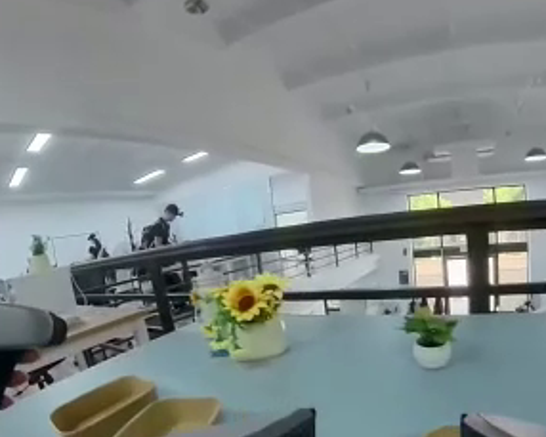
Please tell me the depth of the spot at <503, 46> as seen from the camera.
304.5 centimetres
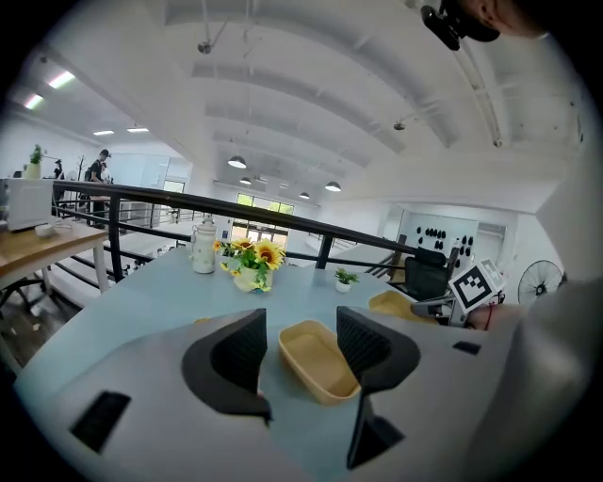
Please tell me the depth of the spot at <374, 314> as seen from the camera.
7.4 centimetres
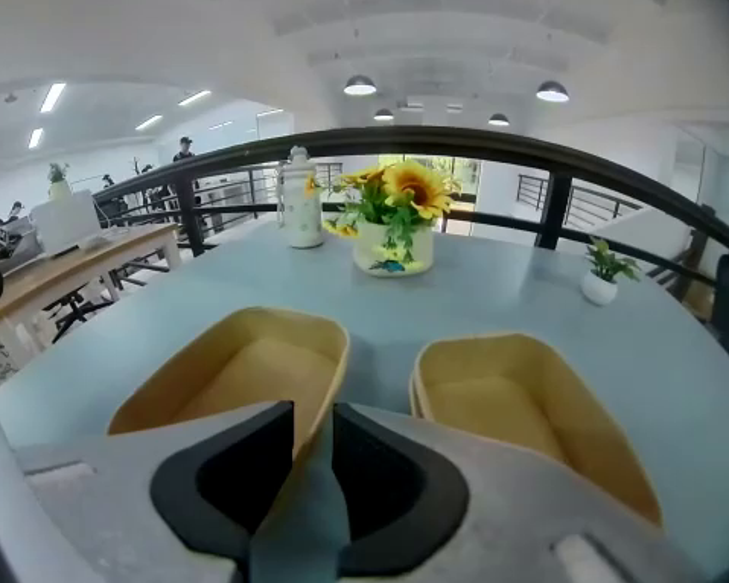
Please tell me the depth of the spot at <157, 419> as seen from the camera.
10.9 centimetres
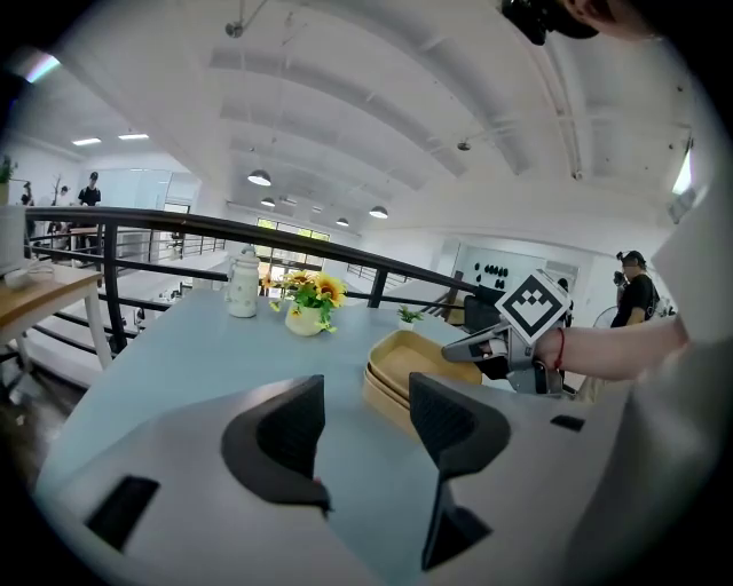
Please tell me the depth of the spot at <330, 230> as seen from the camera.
648.9 centimetres
